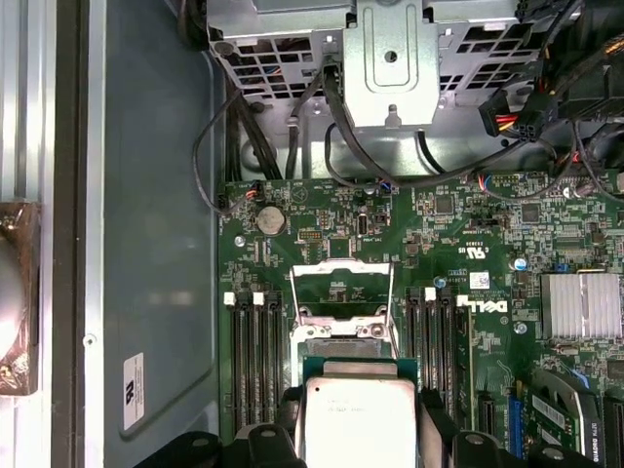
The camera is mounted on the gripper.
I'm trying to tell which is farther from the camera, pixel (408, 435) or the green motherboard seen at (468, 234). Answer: The green motherboard seen at (468, 234)
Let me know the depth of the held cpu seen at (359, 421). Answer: ~0.144 meters
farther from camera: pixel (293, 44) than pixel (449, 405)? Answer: Nope
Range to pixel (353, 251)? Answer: ~0.275 meters
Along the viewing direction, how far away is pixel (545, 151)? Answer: ~0.278 meters
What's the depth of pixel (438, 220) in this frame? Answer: ~0.270 meters
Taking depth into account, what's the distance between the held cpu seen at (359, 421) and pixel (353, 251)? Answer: ~0.145 meters
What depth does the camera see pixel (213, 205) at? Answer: ~0.256 meters
